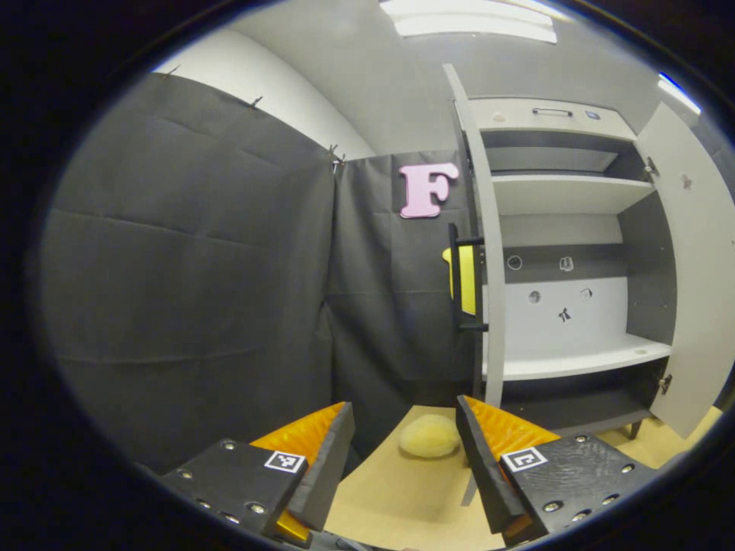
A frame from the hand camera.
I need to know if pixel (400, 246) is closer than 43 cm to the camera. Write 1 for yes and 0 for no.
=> 0
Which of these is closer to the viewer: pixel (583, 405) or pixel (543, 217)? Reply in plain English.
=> That's pixel (583, 405).
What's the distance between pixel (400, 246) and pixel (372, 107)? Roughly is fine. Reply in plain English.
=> The distance is about 216 cm.
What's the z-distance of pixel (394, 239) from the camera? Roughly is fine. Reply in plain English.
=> That's 105 cm.
